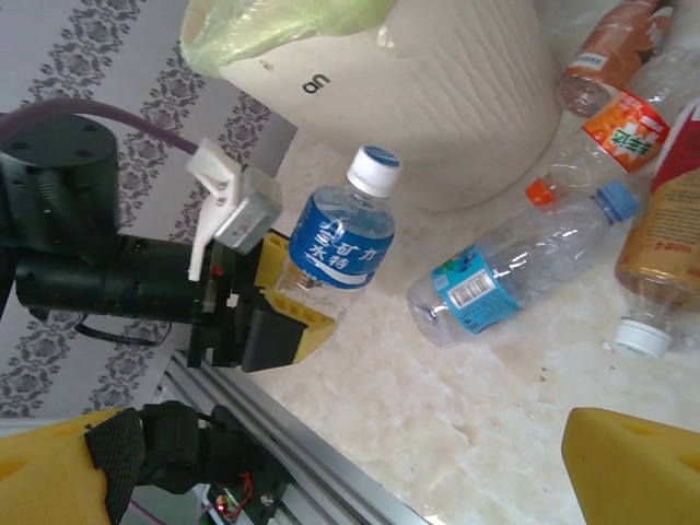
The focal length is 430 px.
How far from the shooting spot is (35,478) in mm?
64

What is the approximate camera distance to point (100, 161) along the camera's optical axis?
0.228 meters

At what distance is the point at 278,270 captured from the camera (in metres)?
0.340

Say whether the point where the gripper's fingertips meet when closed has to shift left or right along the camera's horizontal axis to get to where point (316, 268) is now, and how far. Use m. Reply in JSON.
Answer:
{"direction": "left", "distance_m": 0.023}

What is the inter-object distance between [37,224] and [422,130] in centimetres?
27.9

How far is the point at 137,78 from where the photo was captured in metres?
0.688

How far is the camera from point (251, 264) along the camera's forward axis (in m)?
0.333

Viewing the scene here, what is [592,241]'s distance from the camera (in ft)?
1.141

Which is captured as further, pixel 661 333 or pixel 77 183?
pixel 661 333

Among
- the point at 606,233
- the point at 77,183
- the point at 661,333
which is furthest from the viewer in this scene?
the point at 606,233

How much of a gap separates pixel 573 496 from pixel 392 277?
0.278 metres

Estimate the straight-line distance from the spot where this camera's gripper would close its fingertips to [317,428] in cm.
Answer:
43.4

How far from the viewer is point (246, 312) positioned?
273 millimetres

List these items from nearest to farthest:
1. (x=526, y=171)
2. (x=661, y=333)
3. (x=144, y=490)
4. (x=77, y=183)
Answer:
1. (x=77, y=183)
2. (x=661, y=333)
3. (x=526, y=171)
4. (x=144, y=490)

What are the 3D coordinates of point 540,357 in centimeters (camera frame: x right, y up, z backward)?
(16.1, -7.6, -36.2)

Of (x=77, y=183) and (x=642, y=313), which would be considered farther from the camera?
(x=642, y=313)

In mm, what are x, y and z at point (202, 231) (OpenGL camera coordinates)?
(-90, 22, -261)

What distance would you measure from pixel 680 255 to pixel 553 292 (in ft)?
0.381

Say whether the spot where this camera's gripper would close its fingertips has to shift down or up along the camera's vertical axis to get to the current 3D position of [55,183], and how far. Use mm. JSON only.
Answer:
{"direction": "up", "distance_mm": 78}

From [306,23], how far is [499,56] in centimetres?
16.6

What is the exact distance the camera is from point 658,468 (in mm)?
66

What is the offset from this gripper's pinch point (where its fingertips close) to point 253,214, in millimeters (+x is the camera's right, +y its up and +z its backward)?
(-58, 66, -160)

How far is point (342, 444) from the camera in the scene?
466 mm

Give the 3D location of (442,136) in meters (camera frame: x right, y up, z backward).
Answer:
(0.079, 0.113, -0.370)

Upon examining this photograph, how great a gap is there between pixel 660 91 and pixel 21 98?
76.0 cm

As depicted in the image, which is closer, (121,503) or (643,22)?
(121,503)

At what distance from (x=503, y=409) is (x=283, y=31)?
33.5 cm
